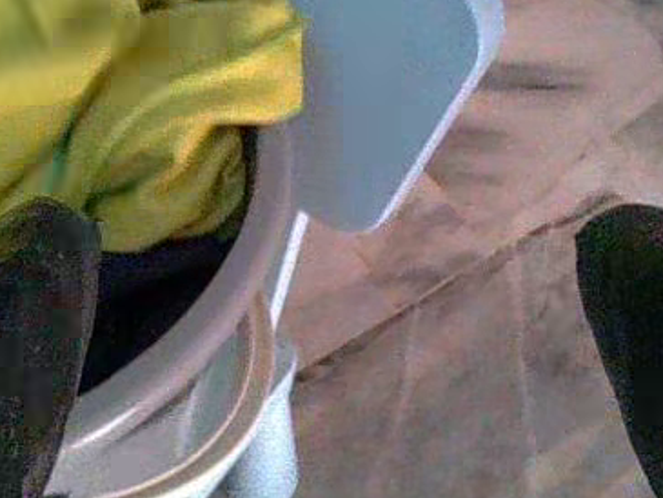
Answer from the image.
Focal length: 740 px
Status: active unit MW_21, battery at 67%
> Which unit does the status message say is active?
MW_21
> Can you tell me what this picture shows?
A close view of yellow fabric in a rounded, pale container beside a light blue-grey panel, above a brownish floor, with two dark gripper fingers at the edges.
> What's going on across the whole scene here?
A camera looks down at a pale, round-rimmed container holding crumpled yellow cloth, with something very dark beneath it. A smooth blue-grey panel with rounded corners sits next to it, and a brownish floor with a dark seam fills the right side. Dark gripper fingers poke in from the left and right.
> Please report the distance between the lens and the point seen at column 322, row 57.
37.8 centimetres.
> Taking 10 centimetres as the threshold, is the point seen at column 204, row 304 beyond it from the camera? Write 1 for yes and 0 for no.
1
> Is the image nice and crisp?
No, it looks grainy and rather blurry.
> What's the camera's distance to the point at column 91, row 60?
29.1 centimetres.
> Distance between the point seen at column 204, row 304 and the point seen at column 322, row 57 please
17.4 centimetres.
